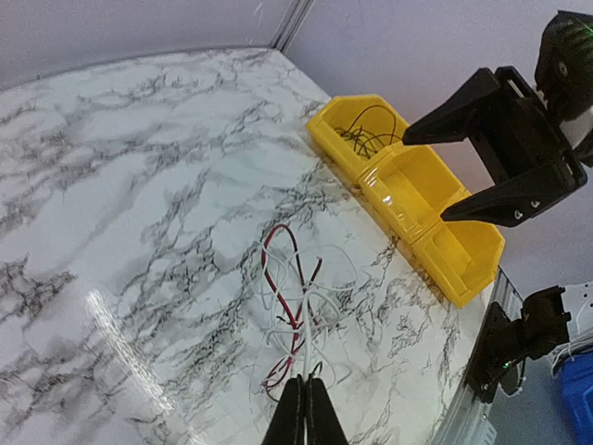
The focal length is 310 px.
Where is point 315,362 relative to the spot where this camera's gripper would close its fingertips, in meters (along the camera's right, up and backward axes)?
(0.012, -0.080, -0.203)

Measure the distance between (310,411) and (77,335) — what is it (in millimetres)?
238

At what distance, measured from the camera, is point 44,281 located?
212mm

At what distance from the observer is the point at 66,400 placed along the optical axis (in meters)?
0.173

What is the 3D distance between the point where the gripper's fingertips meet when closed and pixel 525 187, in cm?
16.2

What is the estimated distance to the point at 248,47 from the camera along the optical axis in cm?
59.6

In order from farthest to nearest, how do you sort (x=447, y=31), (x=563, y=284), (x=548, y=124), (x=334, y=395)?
(x=563, y=284), (x=447, y=31), (x=334, y=395), (x=548, y=124)

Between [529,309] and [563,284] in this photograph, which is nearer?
[529,309]

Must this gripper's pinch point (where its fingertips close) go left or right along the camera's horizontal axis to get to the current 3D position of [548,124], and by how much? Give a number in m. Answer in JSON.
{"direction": "right", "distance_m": 0.160}

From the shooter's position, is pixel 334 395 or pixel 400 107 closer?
pixel 334 395

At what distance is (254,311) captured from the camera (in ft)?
0.976

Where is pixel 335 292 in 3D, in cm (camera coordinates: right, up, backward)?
(3.8, -7.3, -35.4)

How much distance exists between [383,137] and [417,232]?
21.4cm

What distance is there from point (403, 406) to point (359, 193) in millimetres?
310

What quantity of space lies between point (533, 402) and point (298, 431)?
62.1cm

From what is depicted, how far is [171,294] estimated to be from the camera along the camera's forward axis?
0.268 m

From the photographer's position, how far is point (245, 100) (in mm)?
478

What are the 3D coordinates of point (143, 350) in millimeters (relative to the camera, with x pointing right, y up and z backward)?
(-135, -103, -229)

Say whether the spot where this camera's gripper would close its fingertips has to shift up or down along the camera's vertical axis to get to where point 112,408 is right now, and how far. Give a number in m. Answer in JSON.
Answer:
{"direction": "down", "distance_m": 0.090}

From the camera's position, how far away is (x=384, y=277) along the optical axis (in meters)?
0.403

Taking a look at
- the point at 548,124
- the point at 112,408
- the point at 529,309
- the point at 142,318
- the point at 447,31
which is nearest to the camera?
the point at 548,124

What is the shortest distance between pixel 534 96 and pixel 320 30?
1.966 feet

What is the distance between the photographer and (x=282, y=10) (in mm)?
593

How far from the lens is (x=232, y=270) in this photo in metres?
0.311

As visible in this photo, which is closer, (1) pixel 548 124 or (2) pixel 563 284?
(1) pixel 548 124

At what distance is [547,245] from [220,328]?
24.24 inches

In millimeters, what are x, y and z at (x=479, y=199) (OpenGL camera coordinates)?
(101, 17, -159)
